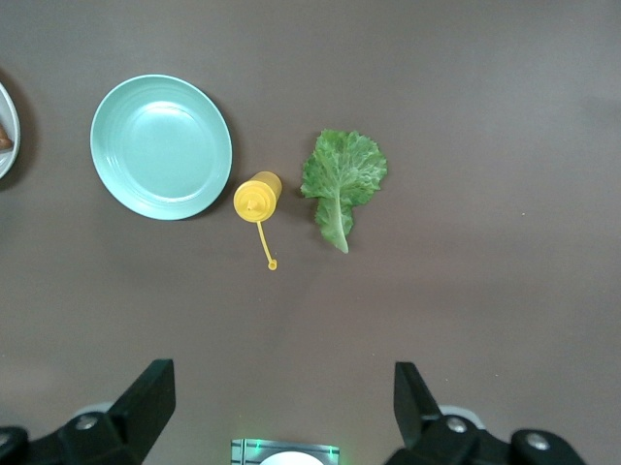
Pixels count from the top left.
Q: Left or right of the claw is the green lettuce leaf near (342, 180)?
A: Right.
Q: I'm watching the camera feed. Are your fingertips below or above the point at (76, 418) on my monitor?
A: Above.
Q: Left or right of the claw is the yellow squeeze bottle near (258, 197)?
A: Left.
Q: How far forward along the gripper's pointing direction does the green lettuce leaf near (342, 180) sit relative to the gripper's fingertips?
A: About 384 millimeters.
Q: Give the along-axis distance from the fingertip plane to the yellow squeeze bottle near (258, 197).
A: About 257 millimeters.
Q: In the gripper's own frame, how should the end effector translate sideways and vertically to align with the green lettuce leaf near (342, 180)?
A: Right: 56 millimeters, then up: 92 millimeters.
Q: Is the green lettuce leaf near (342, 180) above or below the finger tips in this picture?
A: Above.
